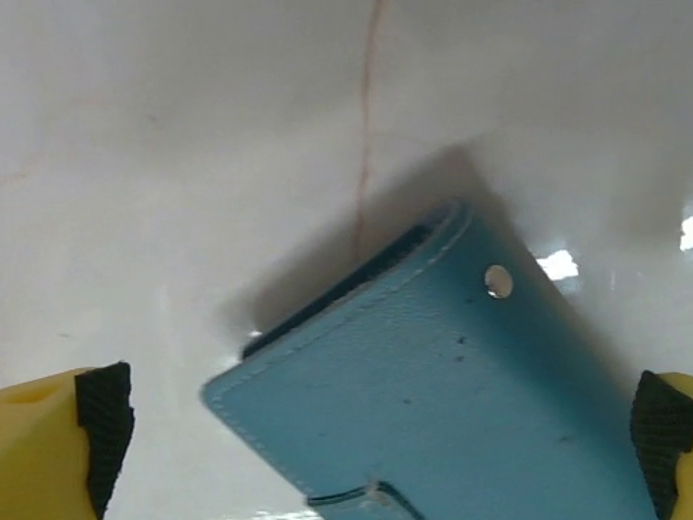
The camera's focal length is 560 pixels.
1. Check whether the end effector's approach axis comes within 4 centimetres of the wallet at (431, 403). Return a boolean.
true
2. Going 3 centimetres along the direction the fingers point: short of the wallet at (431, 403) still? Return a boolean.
false
